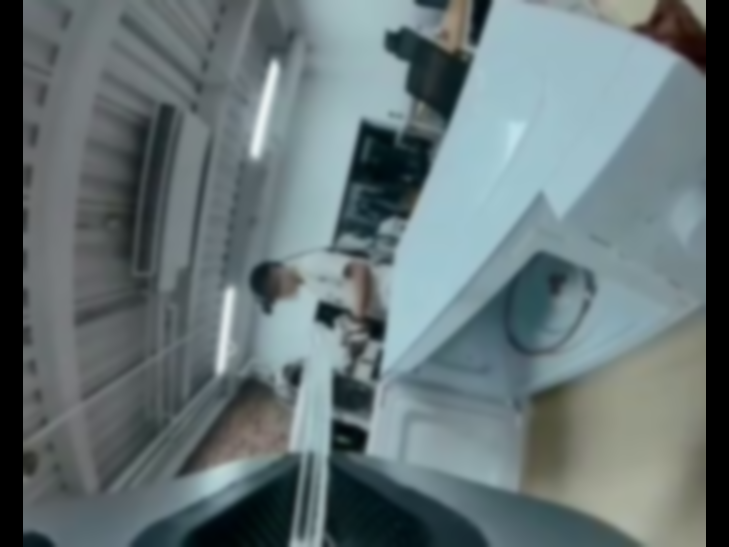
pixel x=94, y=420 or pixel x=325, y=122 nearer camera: Pixel x=94, y=420
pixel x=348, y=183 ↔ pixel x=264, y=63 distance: 6.7 feet
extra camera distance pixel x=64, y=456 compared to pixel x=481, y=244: 3.2 feet
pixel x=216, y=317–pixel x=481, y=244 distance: 14.3 feet
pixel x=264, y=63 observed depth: 11.0 feet
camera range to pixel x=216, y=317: 12.7 feet
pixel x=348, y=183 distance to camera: 13.8 feet
